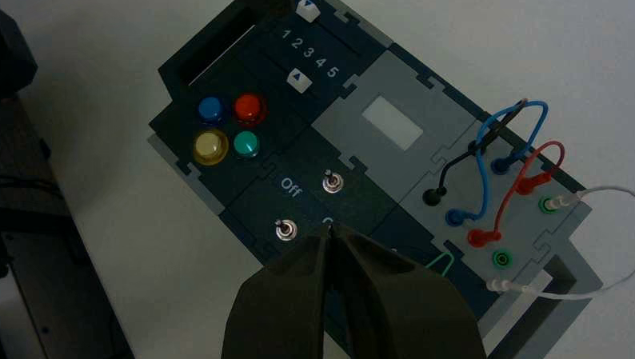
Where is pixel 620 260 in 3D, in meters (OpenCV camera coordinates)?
(0.282, 0.075, 0.320)

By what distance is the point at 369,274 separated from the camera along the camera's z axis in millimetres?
88

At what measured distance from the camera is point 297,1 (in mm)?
321

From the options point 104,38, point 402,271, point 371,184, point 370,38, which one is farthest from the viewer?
point 104,38

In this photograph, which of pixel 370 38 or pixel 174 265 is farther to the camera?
pixel 174 265

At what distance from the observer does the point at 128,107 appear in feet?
1.328

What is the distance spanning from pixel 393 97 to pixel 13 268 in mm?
550

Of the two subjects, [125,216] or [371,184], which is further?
[125,216]

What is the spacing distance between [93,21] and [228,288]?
0.387m

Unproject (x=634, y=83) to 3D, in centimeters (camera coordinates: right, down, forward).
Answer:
(32.3, -9.8, 34.7)

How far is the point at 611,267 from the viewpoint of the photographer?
0.319 meters

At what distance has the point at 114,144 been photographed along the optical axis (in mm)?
396

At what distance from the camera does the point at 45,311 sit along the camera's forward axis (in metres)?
0.467

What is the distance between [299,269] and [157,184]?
33.9cm

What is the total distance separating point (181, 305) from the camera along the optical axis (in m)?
0.353

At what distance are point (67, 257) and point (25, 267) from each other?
0.081 metres

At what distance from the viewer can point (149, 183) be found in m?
0.382

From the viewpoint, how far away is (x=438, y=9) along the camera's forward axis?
0.387 metres

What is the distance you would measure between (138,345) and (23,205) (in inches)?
14.30

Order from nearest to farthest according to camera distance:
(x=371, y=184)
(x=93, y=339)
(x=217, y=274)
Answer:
(x=371, y=184)
(x=217, y=274)
(x=93, y=339)

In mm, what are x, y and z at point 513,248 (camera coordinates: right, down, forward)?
(149, 52, 260)

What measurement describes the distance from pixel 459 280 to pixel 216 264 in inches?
9.27

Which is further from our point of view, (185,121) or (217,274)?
(217,274)
